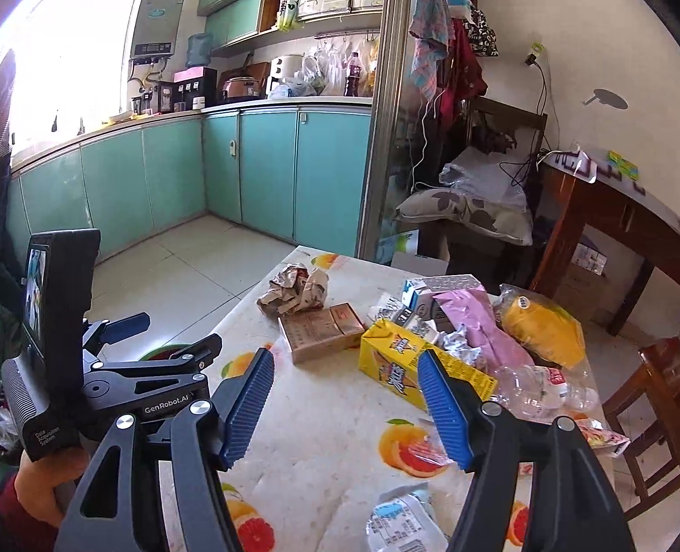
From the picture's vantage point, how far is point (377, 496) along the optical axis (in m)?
0.168

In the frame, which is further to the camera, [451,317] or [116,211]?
[116,211]

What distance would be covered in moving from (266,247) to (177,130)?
3.216ft

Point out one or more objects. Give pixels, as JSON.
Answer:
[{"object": "yellow carton", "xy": [417, 369]}]

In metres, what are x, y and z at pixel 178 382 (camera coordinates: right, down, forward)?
(-0.088, 0.057, 0.123)

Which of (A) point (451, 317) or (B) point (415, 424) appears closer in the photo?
(B) point (415, 424)

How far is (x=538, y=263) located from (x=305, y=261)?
1049 millimetres

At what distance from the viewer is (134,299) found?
984mm

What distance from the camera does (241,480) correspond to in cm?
17.0

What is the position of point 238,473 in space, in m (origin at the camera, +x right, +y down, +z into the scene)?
(-0.086, 0.163, 0.175)

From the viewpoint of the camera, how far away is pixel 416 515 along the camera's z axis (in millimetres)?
135

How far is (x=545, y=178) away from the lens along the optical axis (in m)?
0.773

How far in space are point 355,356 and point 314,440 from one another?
0.113 metres

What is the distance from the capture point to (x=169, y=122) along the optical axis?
124.2cm

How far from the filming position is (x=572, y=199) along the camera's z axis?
404 millimetres

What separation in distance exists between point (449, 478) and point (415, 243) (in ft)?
2.810

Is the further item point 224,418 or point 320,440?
point 320,440

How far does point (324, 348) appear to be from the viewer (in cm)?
29.1
